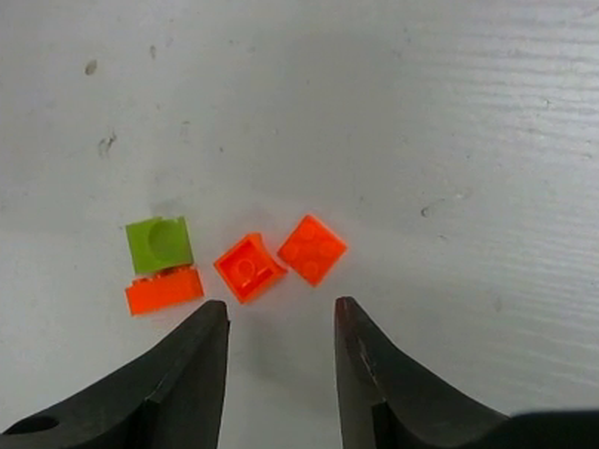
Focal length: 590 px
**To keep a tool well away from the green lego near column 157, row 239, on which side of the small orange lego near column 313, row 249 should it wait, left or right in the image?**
right

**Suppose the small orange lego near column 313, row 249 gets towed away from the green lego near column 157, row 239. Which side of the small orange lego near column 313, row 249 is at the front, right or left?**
right

